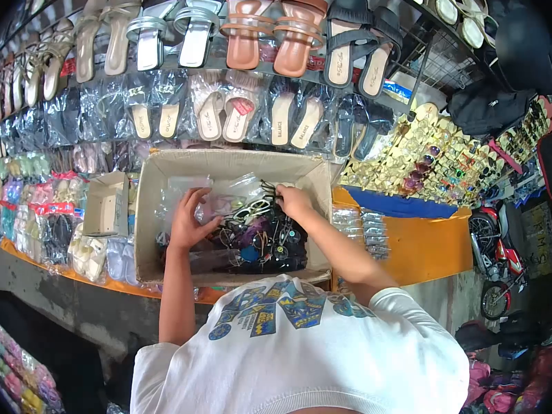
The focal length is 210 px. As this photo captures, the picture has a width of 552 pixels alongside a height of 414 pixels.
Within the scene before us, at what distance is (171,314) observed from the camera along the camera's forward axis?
0.38 m

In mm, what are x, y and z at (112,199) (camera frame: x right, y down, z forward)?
(-615, -32, 628)

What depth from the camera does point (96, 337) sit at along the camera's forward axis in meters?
0.97

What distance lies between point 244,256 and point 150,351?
42.3cm

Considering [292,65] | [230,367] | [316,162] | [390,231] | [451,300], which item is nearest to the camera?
[230,367]

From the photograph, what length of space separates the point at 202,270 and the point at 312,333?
0.45m

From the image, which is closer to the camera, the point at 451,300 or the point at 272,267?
the point at 272,267

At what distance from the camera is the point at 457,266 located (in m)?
1.16

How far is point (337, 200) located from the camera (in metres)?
0.95

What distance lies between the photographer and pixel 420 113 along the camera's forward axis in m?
0.64

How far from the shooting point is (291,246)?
685 mm

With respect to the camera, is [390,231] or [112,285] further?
[390,231]

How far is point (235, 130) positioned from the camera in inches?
21.33

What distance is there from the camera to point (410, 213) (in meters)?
1.06

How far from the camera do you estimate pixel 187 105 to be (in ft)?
1.56

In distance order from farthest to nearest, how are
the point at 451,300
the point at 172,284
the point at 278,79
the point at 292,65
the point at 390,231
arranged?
the point at 451,300, the point at 390,231, the point at 278,79, the point at 172,284, the point at 292,65

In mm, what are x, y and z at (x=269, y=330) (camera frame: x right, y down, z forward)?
(-7, 148, 226)

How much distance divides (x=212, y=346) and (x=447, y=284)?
8.453 ft

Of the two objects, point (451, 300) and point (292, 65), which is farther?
point (451, 300)

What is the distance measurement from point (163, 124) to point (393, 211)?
3.696 feet

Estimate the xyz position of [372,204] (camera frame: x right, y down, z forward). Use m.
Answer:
(0.490, -0.017, 1.006)

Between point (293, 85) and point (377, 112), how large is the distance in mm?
255

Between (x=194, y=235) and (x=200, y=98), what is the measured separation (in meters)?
0.33
